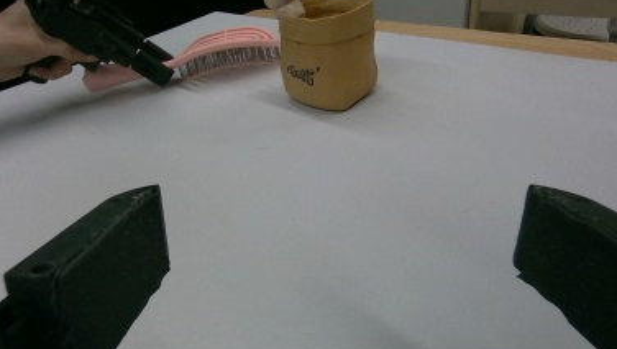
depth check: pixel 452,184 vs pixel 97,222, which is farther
Pixel 452,184
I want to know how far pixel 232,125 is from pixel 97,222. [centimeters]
25.0 cm
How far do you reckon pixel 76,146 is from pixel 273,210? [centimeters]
22.7 cm
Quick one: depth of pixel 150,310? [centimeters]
17.6 cm
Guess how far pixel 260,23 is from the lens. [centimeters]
55.7 cm
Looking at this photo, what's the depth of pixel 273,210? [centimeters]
21.9 cm
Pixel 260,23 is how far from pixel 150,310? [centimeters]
48.7 cm
